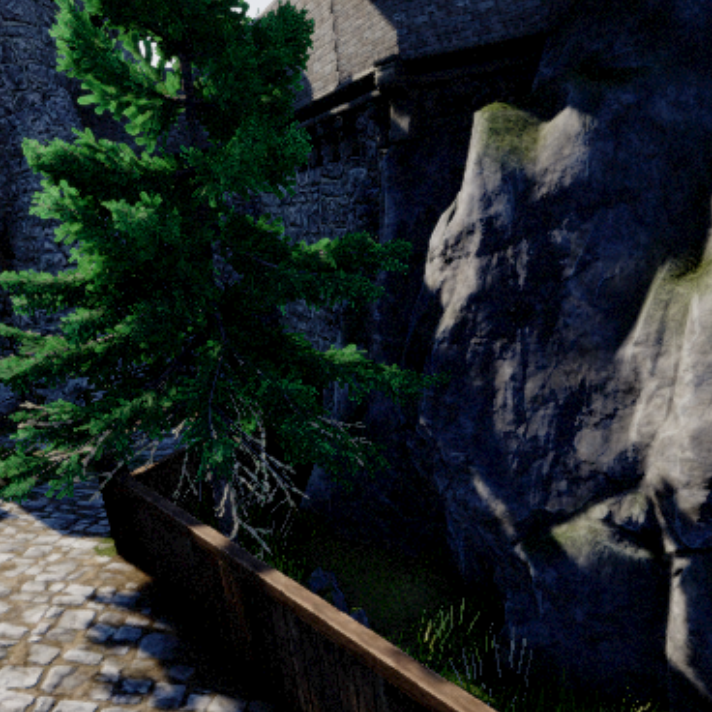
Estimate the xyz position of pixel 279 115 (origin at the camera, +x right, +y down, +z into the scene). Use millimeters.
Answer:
(-1096, -3369, 9010)

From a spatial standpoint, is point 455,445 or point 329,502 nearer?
point 455,445

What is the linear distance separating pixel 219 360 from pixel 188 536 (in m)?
2.24

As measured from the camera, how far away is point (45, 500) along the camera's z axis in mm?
10307

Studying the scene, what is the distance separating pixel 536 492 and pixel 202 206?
19.2 ft

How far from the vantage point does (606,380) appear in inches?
324

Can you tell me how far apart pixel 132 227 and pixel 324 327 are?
1167 centimetres

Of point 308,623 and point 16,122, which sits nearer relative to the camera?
point 308,623

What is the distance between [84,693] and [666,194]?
8.99 m

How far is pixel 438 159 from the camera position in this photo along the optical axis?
11.6 metres

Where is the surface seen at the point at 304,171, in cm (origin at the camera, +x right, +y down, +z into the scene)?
(-139, -486, 1688)

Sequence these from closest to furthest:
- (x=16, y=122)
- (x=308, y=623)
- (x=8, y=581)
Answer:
(x=308, y=623), (x=8, y=581), (x=16, y=122)

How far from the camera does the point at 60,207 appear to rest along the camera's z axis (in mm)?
6133

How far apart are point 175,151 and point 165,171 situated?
14451 mm

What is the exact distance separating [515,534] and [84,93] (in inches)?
828

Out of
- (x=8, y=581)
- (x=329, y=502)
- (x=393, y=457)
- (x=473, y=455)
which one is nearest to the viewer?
(x=8, y=581)

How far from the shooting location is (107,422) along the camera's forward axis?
7117 mm

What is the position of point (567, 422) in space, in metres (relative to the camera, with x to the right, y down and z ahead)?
(2.81, 0.92, 8.29)

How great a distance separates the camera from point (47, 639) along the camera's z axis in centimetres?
630

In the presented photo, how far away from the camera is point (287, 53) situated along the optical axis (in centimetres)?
743

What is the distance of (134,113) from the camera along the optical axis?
7724mm

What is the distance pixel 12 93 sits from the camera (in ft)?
65.3
